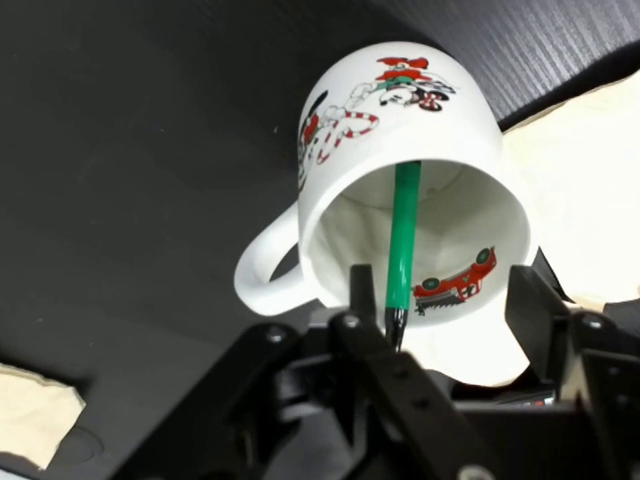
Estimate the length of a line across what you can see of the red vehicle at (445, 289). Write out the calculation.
Actual span ≈ 3.9 cm
Opposite edges: (416, 305), (497, 263)
Span in the image = √((497 − 416)² + (305 − 263)²) = 91 px
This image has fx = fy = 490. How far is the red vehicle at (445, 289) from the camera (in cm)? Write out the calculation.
Depth = focal length × actual span / span in the image = 490 × 3.9 / 91 = 21.0 cm
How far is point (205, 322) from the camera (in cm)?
35.6
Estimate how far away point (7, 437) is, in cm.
41.8
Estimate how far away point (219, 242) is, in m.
0.312
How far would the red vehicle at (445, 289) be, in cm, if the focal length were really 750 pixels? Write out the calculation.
Depth = focal length × actual span / span in the image = 750 × 3.9 / 91 = 32.1 cm
